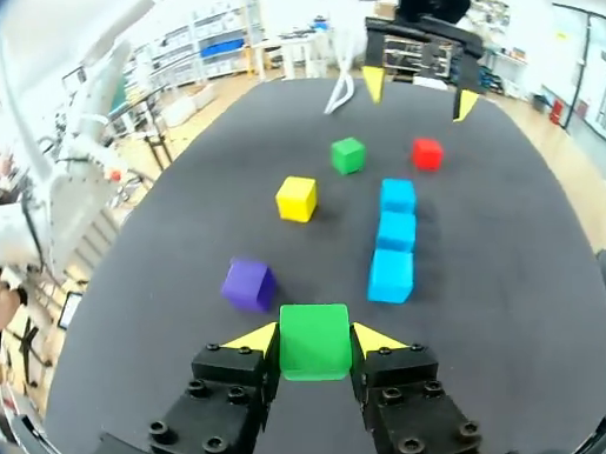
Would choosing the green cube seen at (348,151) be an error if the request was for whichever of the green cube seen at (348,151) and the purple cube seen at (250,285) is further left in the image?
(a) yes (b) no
a
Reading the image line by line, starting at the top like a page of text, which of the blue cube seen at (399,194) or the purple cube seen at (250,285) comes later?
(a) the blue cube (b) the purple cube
b
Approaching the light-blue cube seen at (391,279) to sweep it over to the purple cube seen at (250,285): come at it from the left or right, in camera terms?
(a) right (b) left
a
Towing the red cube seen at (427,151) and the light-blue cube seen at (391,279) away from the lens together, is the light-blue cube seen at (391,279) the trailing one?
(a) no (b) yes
b
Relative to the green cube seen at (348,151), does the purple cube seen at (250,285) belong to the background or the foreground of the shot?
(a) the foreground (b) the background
a
